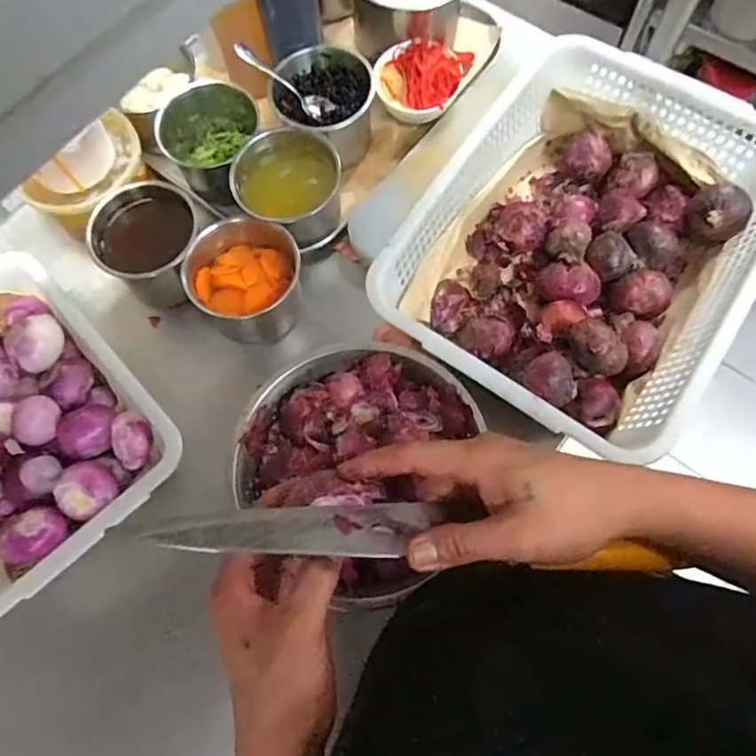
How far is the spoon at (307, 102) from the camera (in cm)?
69.5
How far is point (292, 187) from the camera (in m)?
0.64
